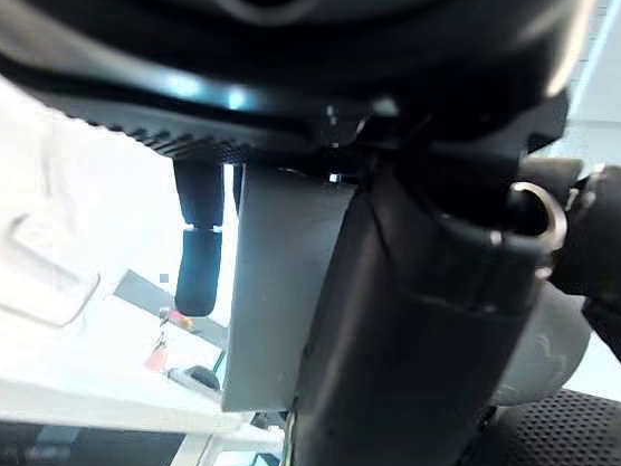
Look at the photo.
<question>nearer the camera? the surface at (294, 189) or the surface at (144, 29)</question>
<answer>surface at (144, 29)</answer>
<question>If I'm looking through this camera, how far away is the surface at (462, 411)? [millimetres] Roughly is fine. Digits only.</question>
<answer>59</answer>
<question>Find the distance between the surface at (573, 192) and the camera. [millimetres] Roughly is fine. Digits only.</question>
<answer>107</answer>
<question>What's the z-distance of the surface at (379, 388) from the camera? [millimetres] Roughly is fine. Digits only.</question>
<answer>60</answer>
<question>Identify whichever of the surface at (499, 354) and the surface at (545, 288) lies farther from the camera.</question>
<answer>surface at (545, 288)</answer>
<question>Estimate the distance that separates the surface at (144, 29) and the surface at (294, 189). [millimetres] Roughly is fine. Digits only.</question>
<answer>46</answer>
